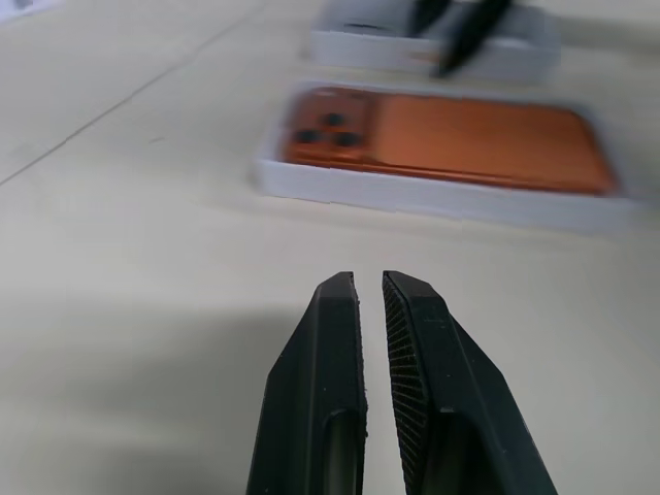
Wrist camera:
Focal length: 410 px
Operator: What distance is the white box at pixel column 433, row 198 from the camera at? Measure in centimetres.
Robot: It's roughly 18.8 cm from the lens.
Operator: Quick one: depth of the spot at column 208, row 47? Measure in centimetres.
Robot: About 31.8 cm.
Operator: Camera-to-spot at column 159, row 102 range? Measure in centimetres.
Robot: I'd estimate 26.1 cm.
Operator: distance camera the spot at column 408, row 204
Measure in centimetres.
Robot: I'd say 19.3 cm.
Operator: Please identify which of the spot at column 404, row 434 and the spot at column 305, row 65 is nearest the camera.
Robot: Going with the spot at column 404, row 434.
Operator: For this photo, is the spot at column 54, row 139 or the spot at column 432, row 400 closer to the camera?
Robot: Going with the spot at column 432, row 400.
Operator: what's the real distance the white box at pixel column 433, row 198 to the spot at column 432, row 400
Measure in centimetres.
Robot: approx 14.1 cm
